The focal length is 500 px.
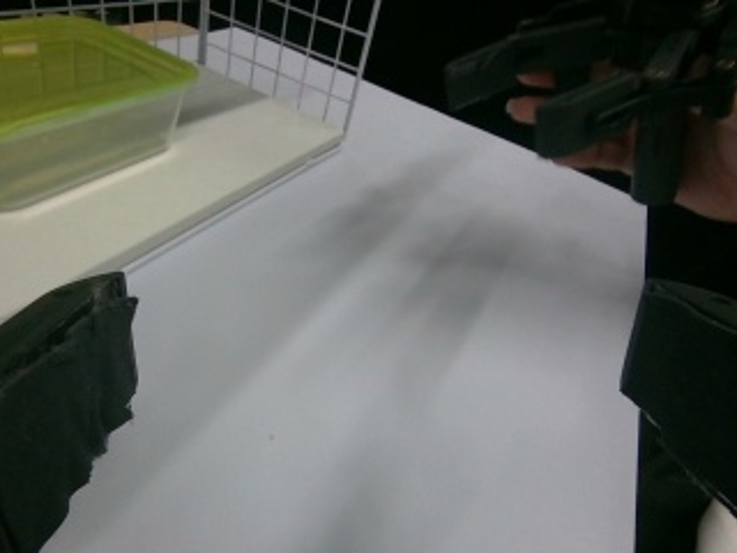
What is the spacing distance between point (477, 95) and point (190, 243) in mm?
178

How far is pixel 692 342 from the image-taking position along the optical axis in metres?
0.081

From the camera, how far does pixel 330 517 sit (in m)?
0.180

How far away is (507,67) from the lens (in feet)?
0.900

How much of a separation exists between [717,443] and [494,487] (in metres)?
0.146

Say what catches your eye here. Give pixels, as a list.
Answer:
- container (17, 97)

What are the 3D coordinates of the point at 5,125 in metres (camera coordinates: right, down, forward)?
(-0.152, -0.063, 0.197)

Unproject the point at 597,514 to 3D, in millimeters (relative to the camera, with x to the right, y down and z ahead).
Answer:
(95, 100, 215)

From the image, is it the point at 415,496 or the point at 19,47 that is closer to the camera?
the point at 415,496

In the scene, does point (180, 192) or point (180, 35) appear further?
point (180, 35)

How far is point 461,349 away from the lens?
27.0 cm

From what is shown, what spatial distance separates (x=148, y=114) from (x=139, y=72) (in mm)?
28

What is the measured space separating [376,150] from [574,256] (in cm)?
18.0

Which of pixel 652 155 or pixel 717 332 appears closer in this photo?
pixel 717 332

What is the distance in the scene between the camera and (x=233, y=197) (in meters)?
0.301

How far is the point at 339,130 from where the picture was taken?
1.340 feet

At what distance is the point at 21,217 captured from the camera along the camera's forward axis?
0.752ft

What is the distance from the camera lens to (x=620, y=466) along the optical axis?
0.239 m
